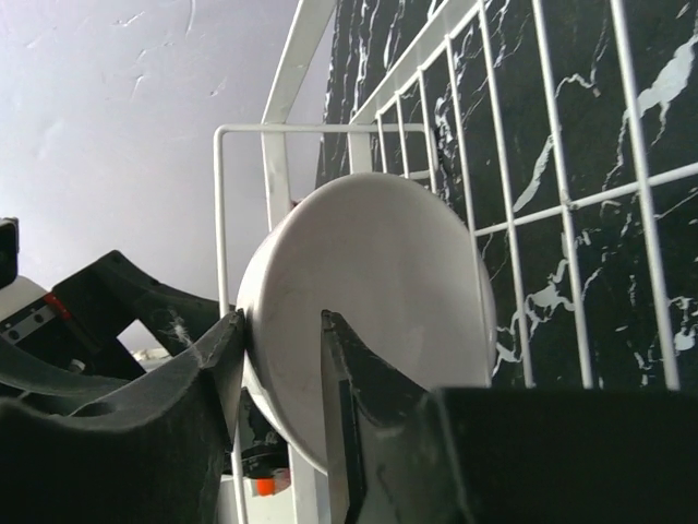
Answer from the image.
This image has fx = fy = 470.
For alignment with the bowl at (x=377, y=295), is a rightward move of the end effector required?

yes

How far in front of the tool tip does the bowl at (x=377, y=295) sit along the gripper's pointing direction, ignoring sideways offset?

0.029 m

